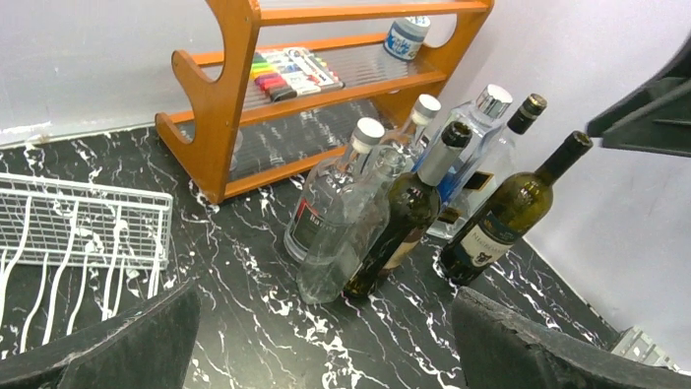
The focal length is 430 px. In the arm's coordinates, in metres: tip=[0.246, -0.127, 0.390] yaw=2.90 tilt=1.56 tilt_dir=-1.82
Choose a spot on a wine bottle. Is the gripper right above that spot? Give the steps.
Wine bottle: pixel (413, 197)
Spot straight below the gripper: below the picture
Gap right in the picture ≈ 0.169 m
Gap up in the picture ≈ 0.263 m
Picture right, in the arm's axes = (cos(yaw), sin(yaw)) = (cos(2.90), sin(2.90)) = (-0.971, 0.239)
Picture up, in the arm's axes = (-sin(yaw), cos(yaw)) = (-0.239, -0.971)
Move = gap right × picture right + gap up × picture up = 0.169 × (-0.971, 0.239) + 0.263 × (-0.239, -0.971) = (-0.227, -0.215) m
New position = tip + move = (0.246, -0.127) + (-0.227, -0.215) = (0.019, -0.342) m
Length of the move = √((-0.227)² + (-0.215)²) = 0.313 m
Lined up (within 0.02 m)? 0.313 ≥ 0.02, so no
